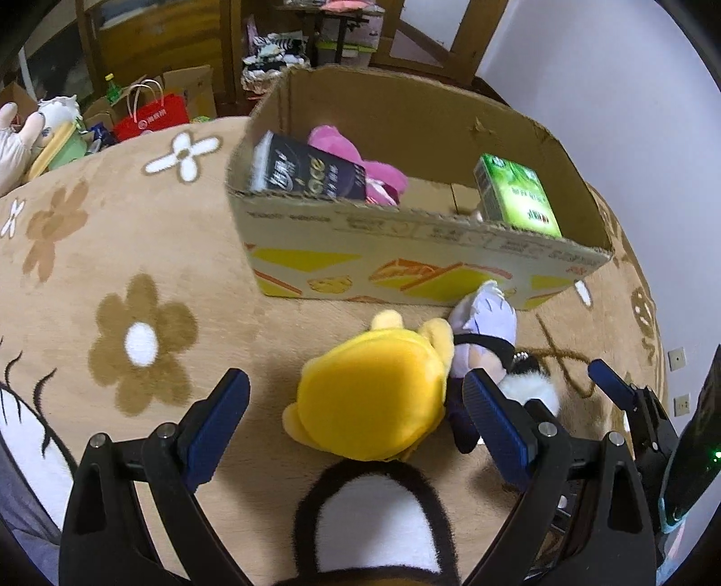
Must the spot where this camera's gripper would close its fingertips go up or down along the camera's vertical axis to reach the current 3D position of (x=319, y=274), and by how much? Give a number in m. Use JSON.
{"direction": "up", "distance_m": 0.047}

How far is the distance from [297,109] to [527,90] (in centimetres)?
175.7

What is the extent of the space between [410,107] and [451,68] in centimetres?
195.3

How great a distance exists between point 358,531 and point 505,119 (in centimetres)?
34.7

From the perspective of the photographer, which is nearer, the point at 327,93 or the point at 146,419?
the point at 146,419

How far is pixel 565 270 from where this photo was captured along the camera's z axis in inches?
5.90

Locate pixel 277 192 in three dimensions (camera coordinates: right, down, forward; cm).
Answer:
(-3.0, -3.9, 9.8)

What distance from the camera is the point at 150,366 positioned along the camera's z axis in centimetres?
16.0

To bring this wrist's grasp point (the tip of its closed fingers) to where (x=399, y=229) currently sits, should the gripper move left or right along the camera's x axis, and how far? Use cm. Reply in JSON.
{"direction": "right", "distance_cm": 1.9}

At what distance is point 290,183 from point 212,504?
20.6 centimetres

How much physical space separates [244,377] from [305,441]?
8.0cm

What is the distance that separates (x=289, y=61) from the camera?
0.791 m

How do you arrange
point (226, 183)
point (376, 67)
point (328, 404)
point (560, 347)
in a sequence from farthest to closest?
point (376, 67), point (560, 347), point (328, 404), point (226, 183)

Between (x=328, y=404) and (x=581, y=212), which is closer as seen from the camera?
(x=328, y=404)

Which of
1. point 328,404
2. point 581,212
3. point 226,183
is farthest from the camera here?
point 581,212

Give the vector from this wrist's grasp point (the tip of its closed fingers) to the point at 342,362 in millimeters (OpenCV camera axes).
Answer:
(-7, 0, 10)

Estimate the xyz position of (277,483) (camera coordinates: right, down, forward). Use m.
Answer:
(-0.052, 0.124, 0.146)

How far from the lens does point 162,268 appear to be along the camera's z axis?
0.619 ft

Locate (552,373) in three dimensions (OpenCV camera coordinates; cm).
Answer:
(18.2, 7.4, 20.4)

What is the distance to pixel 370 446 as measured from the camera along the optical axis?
143 millimetres

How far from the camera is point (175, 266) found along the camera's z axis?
0.626 feet

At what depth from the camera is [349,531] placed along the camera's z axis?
13.8 centimetres

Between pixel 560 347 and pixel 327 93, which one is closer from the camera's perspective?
pixel 327 93

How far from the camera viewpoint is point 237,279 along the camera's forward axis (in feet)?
0.642

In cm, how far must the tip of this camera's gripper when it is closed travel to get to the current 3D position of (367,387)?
1.8

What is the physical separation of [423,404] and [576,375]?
0.642 feet

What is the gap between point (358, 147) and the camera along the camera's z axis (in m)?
0.224
